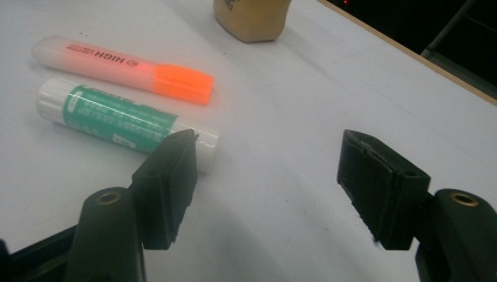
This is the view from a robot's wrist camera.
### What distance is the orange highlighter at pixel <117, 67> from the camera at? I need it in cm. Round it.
17 centimeters

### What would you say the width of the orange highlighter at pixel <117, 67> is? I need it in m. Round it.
0.02 meters

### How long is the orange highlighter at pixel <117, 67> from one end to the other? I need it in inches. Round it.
5 inches

